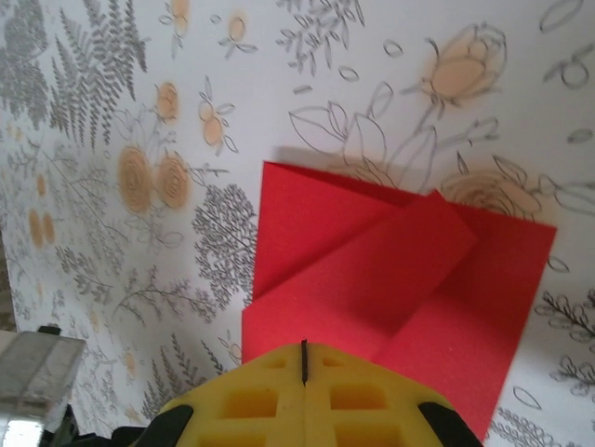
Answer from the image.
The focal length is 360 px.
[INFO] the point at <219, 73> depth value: 15.3cm
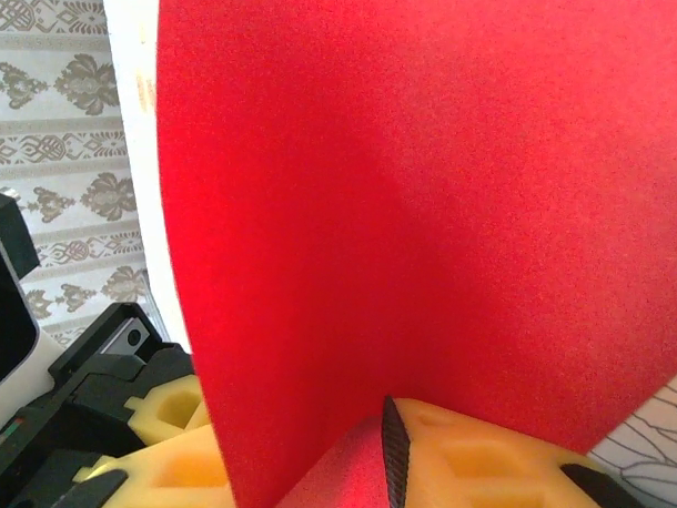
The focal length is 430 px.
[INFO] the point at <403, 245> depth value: 8.3cm
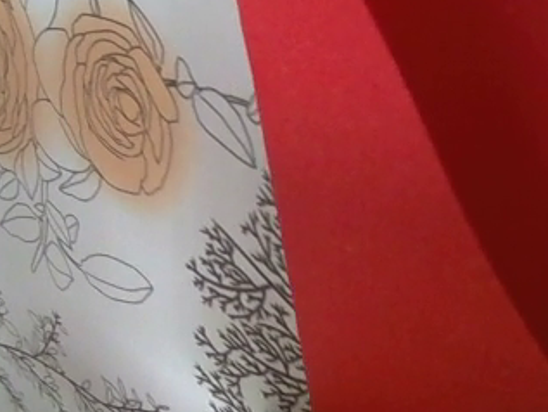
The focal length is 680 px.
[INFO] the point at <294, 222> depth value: 7.6cm
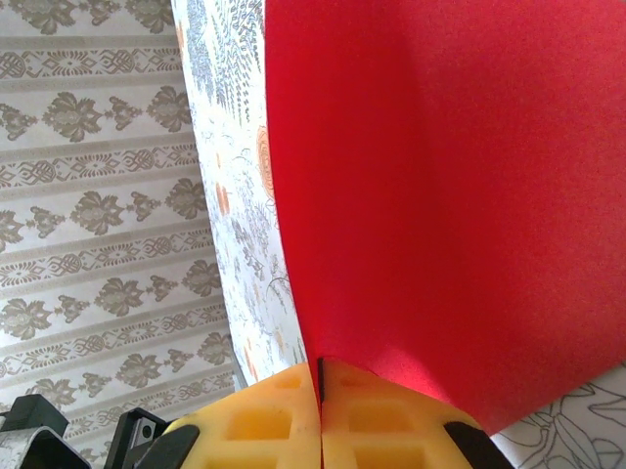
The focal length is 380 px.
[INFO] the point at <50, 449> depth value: 13.1cm
